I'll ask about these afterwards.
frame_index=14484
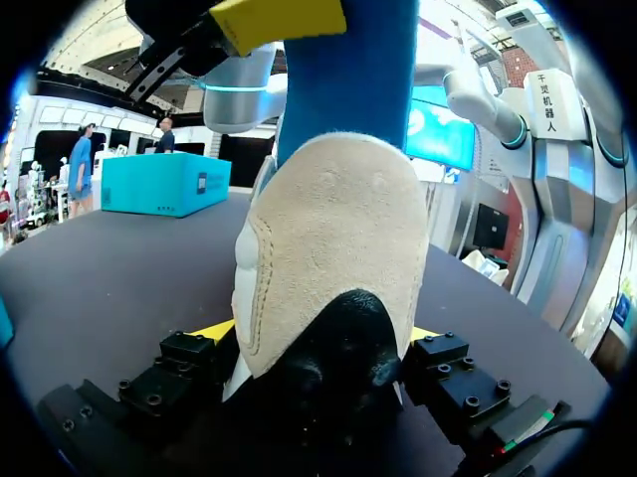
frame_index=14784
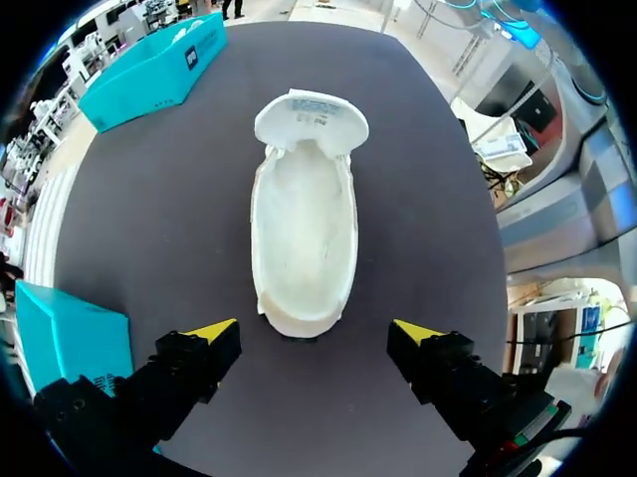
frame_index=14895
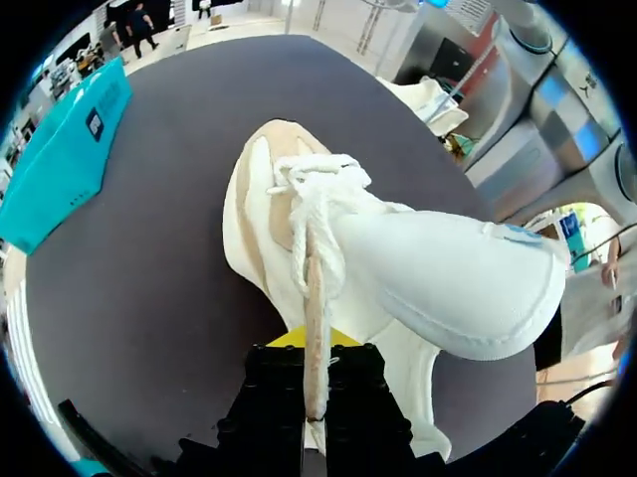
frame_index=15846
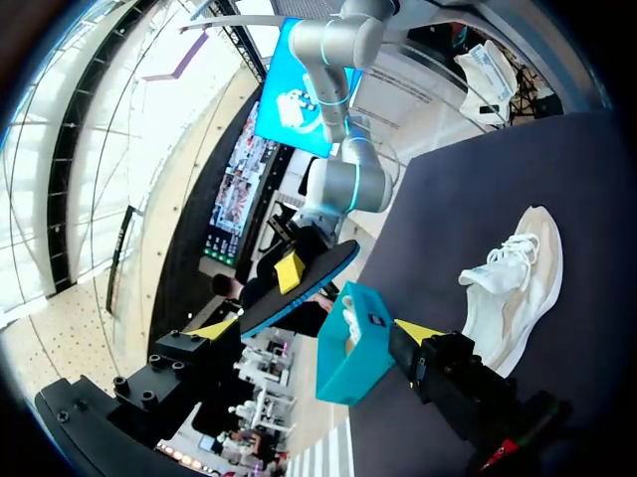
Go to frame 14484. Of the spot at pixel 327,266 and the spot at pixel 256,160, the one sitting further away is the spot at pixel 256,160.
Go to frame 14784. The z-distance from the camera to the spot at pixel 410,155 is 31.2 cm.
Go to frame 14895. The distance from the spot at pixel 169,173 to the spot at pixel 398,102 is 49.5 cm.
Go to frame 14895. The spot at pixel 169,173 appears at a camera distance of 21.9 cm.
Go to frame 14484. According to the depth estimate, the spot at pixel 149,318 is 11.5 cm from the camera.
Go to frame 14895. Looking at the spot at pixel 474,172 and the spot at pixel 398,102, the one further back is the spot at pixel 474,172.
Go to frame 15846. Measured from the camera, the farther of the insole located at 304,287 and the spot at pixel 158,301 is the spot at pixel 158,301.
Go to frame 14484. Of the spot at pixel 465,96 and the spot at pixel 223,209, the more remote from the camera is the spot at pixel 223,209.
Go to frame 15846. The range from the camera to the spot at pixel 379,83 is 296.4 cm.
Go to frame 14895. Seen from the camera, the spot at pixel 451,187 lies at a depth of 31.3 cm.
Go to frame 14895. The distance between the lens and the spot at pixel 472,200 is 31.8 cm.
